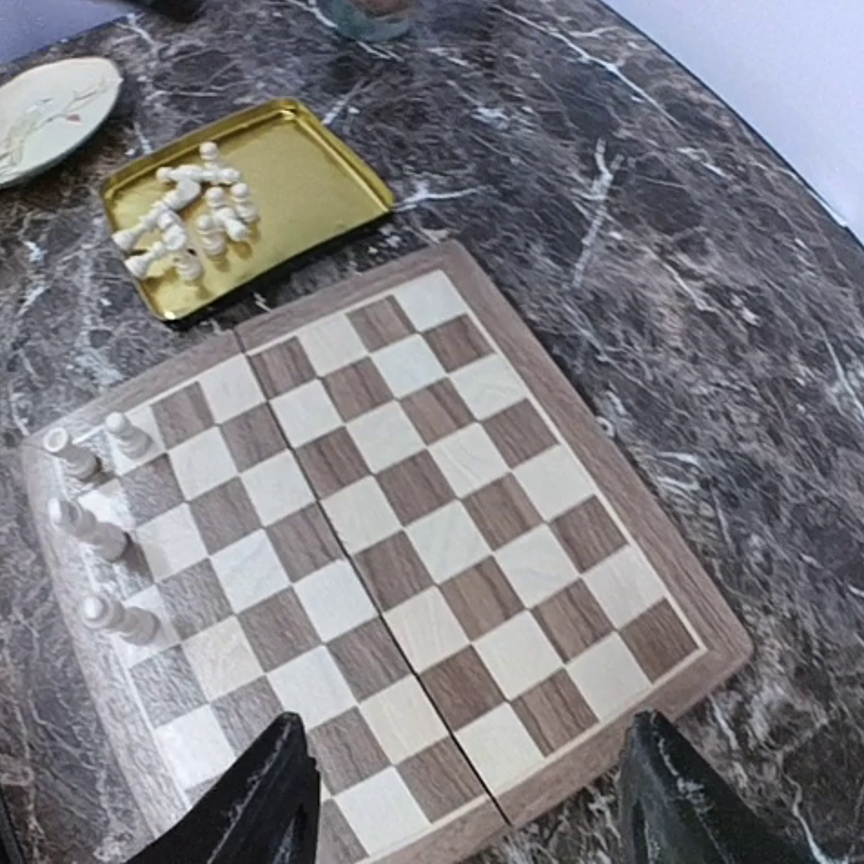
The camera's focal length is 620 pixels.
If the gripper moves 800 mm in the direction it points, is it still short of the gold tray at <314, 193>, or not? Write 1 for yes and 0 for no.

0

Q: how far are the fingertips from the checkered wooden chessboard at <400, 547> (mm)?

189 mm

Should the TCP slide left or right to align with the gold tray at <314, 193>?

Left

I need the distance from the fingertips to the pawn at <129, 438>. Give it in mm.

253 mm

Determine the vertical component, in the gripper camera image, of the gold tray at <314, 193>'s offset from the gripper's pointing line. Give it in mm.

62 mm up

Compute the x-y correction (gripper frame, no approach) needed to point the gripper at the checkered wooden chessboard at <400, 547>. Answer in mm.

31 mm left; 81 mm down

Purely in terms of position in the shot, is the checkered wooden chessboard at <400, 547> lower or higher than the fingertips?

Higher

